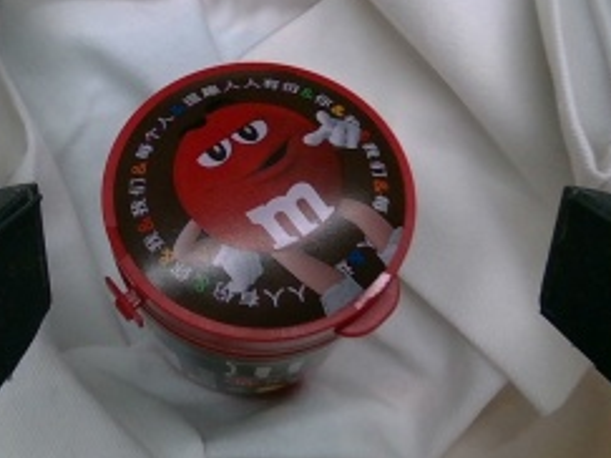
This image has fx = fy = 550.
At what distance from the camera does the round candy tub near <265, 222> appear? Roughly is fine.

Approximately 12 cm.

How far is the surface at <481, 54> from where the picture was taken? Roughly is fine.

Approximately 18 cm.

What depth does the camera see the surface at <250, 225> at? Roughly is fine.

Approximately 12 cm.

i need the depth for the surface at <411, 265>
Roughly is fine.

Approximately 18 cm.

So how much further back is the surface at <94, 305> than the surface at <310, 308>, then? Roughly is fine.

Approximately 6 cm.

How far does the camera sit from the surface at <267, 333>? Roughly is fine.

Approximately 11 cm.

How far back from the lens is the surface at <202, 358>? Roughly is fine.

Approximately 13 cm.

